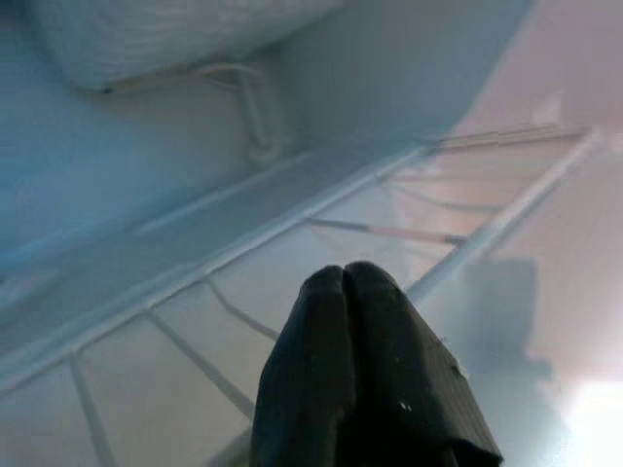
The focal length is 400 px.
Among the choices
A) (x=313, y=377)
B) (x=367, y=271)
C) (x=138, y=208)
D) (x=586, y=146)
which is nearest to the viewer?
(x=313, y=377)

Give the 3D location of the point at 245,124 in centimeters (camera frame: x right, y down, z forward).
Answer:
(-5.6, -8.9, 32.4)

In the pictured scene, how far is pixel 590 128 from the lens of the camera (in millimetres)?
197

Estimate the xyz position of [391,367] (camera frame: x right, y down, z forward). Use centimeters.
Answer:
(1.2, 2.1, 6.2)

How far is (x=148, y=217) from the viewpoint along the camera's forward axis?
29.4cm

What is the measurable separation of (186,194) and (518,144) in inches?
9.05

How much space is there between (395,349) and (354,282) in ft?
0.065

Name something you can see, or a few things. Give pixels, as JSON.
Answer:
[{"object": "wire shelf", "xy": [185, 291]}]

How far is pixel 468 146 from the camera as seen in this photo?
243 millimetres

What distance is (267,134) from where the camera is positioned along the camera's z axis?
337 mm

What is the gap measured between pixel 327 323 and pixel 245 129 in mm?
280

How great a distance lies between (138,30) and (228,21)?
4.4 cm

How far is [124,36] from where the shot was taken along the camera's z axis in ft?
0.581

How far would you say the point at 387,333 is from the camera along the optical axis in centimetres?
6.7

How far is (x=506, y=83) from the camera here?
21.7 cm

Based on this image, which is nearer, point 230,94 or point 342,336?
point 342,336

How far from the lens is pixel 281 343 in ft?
0.237

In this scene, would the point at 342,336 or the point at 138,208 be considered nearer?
the point at 342,336
